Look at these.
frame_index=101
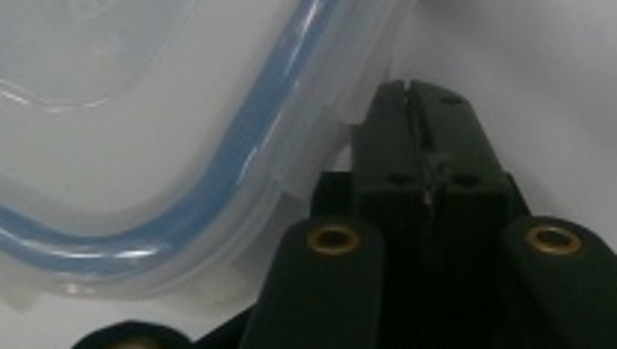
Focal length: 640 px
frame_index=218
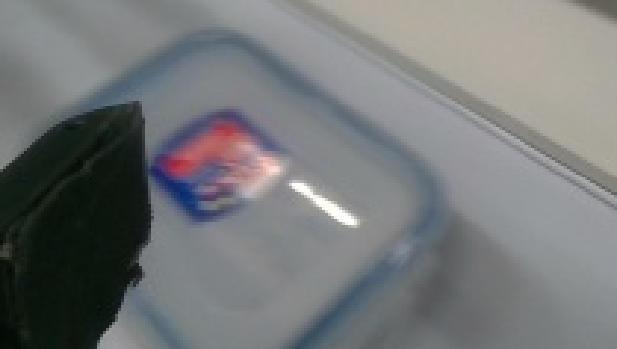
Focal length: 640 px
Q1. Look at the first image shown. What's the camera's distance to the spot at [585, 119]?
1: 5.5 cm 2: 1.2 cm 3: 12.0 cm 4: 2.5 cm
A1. 3: 12.0 cm

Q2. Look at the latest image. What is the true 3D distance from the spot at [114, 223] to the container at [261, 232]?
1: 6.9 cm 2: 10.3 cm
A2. 2: 10.3 cm

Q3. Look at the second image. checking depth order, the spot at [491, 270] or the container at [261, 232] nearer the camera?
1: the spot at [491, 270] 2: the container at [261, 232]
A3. 2: the container at [261, 232]

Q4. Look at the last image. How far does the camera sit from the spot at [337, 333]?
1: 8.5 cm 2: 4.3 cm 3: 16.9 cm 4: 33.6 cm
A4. 3: 16.9 cm

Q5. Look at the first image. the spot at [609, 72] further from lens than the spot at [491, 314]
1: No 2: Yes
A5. 2: Yes

